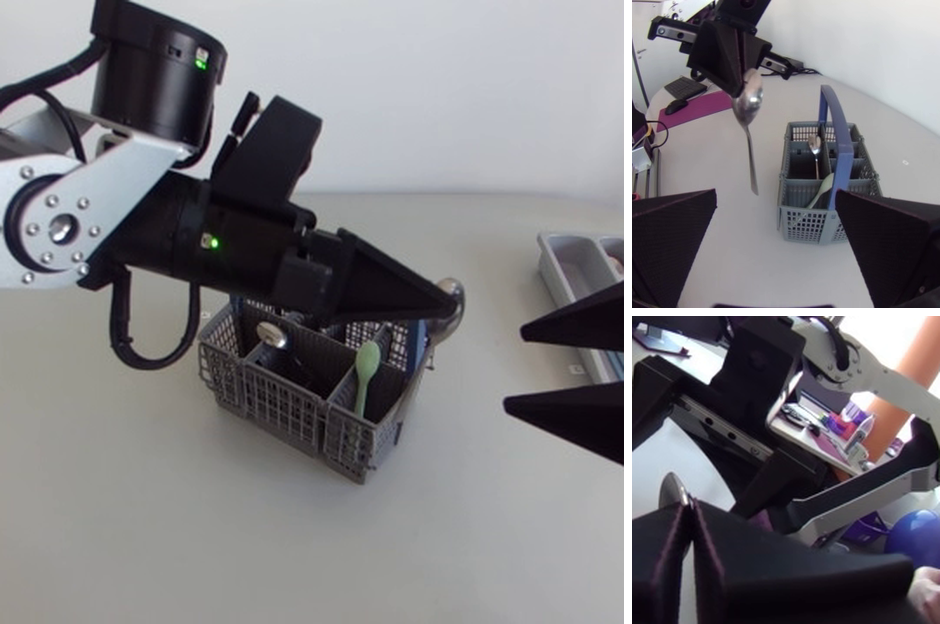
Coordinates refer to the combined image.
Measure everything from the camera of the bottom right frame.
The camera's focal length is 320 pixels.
The surface at (660, 341) lies at roughly 1.31 meters from the camera.
For the surface at (834, 521) versus the surface at (705, 369), the deeper object is the surface at (705, 369).
The direct distance between the surface at (834, 521) and the surface at (870, 408) works out to 1.92 meters.
A string stretched from the surface at (937, 389) to the surface at (666, 393) would measure 3.40 meters.
